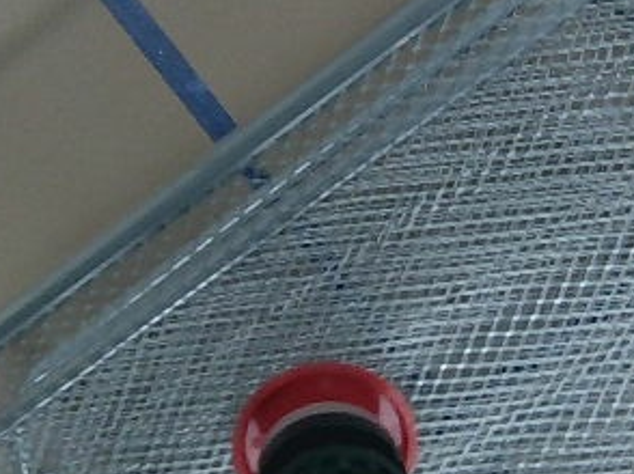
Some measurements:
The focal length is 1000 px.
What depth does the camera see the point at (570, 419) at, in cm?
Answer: around 35.9 centimetres
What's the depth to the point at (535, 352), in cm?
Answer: around 35.5 centimetres
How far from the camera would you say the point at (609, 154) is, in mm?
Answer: around 346 millimetres
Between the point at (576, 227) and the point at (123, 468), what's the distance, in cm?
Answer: around 18.1 centimetres
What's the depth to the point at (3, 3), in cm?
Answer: around 33.0 centimetres
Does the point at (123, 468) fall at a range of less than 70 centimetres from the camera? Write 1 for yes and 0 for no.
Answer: 1
